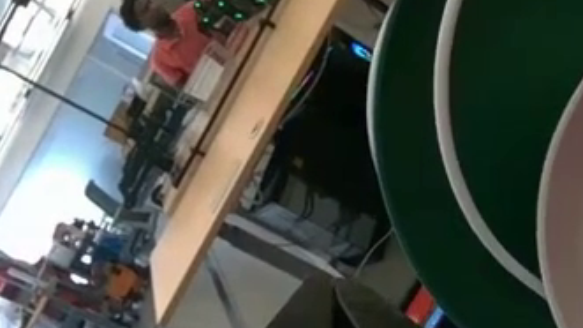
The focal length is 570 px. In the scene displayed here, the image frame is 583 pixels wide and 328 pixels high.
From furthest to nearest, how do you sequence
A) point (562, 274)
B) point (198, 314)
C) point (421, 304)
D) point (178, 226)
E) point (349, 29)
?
point (198, 314), point (349, 29), point (178, 226), point (421, 304), point (562, 274)

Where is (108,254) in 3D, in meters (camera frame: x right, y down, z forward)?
(-1.438, 0.714, 4.404)

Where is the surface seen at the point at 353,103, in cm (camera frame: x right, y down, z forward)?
(26.6, -26.0, 251.1)

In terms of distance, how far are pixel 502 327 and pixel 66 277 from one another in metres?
4.573

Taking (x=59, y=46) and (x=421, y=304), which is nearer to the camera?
(x=421, y=304)

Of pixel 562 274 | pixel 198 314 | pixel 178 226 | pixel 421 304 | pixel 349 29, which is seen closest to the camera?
pixel 562 274

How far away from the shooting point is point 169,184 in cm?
258.5

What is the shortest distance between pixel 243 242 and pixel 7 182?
2.886 metres

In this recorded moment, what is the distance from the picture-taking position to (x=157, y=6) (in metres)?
3.015

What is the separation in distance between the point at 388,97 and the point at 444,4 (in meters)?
0.044

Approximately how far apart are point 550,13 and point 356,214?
6.980ft

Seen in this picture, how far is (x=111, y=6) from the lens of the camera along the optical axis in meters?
3.122

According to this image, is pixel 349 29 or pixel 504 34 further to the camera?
pixel 349 29

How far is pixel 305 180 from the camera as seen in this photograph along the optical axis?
7.453 ft

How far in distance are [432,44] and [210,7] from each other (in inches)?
108.66

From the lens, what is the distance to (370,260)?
235.5 cm

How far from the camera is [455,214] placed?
0.245 metres

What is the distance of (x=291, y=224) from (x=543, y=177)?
2.101 meters

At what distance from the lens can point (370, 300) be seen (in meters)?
0.091

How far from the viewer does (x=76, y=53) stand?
3.150 metres

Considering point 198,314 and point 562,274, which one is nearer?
point 562,274

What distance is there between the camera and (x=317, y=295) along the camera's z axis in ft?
0.305

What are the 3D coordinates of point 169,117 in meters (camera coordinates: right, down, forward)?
(-0.594, -0.224, 2.792)
